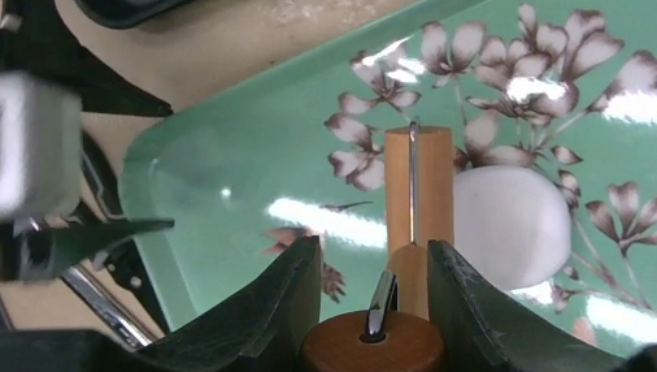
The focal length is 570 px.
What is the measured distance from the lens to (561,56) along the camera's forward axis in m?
0.263

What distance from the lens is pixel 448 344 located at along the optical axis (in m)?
0.111

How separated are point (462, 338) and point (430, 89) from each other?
213 millimetres

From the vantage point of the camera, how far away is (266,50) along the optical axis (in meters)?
0.333

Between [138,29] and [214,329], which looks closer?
[214,329]

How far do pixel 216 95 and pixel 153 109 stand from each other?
45mm

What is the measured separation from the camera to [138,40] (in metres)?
0.371

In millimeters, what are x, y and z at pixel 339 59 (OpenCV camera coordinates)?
(7, -70, 311)

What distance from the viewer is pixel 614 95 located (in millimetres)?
256

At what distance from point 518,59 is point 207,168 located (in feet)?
0.662

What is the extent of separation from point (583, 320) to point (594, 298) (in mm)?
13

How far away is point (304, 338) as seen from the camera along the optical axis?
0.352 feet

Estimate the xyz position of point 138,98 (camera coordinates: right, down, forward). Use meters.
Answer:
(-0.096, -0.045, 0.296)

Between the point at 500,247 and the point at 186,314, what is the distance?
21.6 centimetres

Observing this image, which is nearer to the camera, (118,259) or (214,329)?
(214,329)

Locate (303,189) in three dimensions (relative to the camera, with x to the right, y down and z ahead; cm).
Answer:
(-1.4, 0.2, 33.9)

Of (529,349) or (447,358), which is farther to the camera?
(447,358)

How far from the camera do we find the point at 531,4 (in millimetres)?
264

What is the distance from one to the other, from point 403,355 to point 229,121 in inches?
10.71

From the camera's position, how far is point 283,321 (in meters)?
0.093

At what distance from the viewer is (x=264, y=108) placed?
1.111 feet

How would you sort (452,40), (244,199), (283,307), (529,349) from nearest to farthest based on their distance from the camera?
(529,349), (283,307), (452,40), (244,199)

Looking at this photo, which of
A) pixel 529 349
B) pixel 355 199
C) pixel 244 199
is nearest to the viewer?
pixel 529 349
